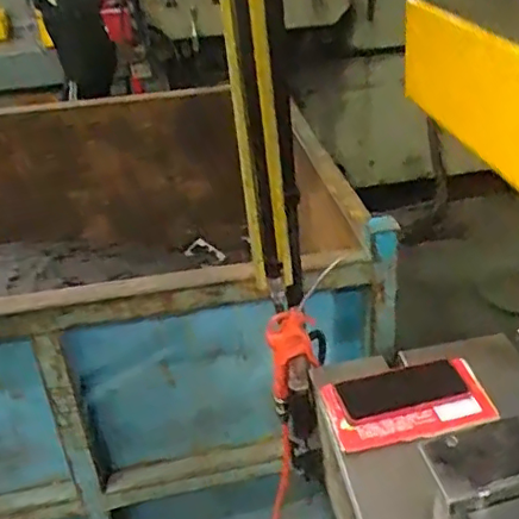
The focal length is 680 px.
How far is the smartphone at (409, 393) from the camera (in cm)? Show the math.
Edge pixels: (342, 401), (459, 374)
Actual size across the line of sight ~ 15.1 cm
Apparent size = sqrt((459 - 342)**2 + (401 - 374)**2) = 120 px
Depth = focal length * actual size / apparent size = 680 * 15.1 / 120 = 85.6 cm
